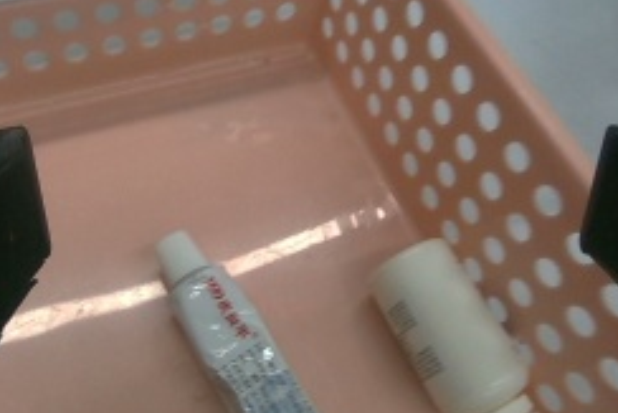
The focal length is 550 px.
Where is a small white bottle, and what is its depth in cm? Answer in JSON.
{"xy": [454, 343], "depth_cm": 16.5}
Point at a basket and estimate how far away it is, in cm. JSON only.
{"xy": [269, 97], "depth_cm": 24.0}
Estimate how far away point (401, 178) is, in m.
0.214
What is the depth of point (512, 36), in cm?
28.1
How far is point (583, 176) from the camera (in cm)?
13.7
